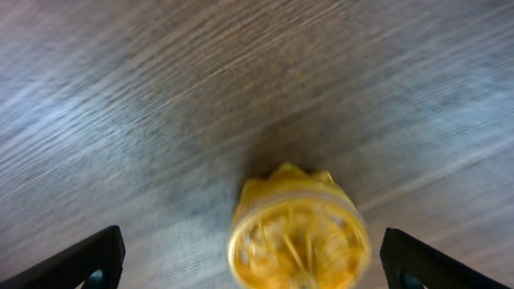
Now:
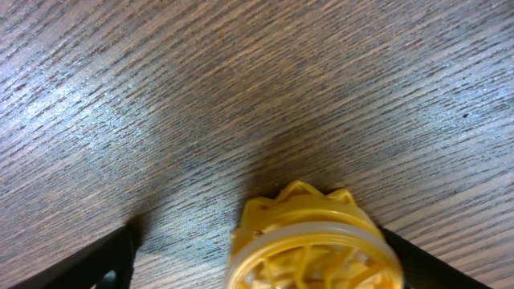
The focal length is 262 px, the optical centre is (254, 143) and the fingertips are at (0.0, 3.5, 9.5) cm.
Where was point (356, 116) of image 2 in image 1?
[331, 110]
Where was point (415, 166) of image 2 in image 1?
[381, 152]
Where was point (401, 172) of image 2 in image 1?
[370, 158]
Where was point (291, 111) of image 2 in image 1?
[279, 105]
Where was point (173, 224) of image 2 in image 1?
[180, 201]
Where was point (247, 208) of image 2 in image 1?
[245, 189]
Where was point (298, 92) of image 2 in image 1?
[284, 91]
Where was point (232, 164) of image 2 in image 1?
[231, 150]
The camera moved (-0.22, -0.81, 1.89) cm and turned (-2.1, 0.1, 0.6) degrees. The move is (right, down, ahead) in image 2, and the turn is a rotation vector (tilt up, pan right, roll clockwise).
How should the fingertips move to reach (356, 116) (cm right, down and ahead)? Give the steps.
In image 1: (331, 110)
Lens distortion: small
With the camera's turn undone = (331, 110) rotated by (2.1, -0.1, -0.6) degrees = (331, 99)
Parallax in x = 331 - 356 = -25 px
Pixels from centre = 331 - 254 = 77 px
Depth = (focal length × move right - pixels from centre × move ahead) / parallax = (262 × (-0.22) - 77 × 1.89) / (-25) = (-57.64 - 145.53) / (-25) = -203.17 / (-25) = 8.1 cm
Right of the camera = (x - centre x) × depth / focal length = (356 - 254) × 8.1 / 262 = 3.2 cm
Down from the camera = (y - centre y) × depth / focal length = (116 - 143) × 8.1 / 262 = -0.8 cm
From the fingertips = (right, down, depth) - fingertips = (3.2, -0.8, 8.1) - (0.0, 3.5, 9.5) = (3.2, -4.3, -1.4) cm
Between the fingers? no
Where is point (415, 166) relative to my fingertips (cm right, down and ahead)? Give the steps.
In image 1: (381, 152)
Lens distortion: small
With the camera's turn undone = (381, 152) rotated by (2.1, -0.1, -0.6) degrees = (380, 141)
Parallax in x = 380 - 415 = -35 px
Pixels from centre = 380 - 254 = 126 px
Depth = (focal length × move right - pixels from centre × move ahead) / parallax = (262 × (-0.22) - 126 × 1.89) / (-35) = (-57.64 - 238.14) / (-35) = -295.78 / (-35) = 8.5 cm
Right of the camera = (x - centre x) × depth / focal length = (415 - 254) × 8.5 / 262 = 5.2 cm
Down from the camera = (y - centre y) × depth / focal length = (166 - 143) × 8.5 / 262 = 0.7 cm
From the fingertips = (right, down, depth) - fingertips = (5.2, 0.7, 8.5) - (0.0, 3.5, 9.5) = (5.2, -2.8, -1.0) cm
Between the fingers? no
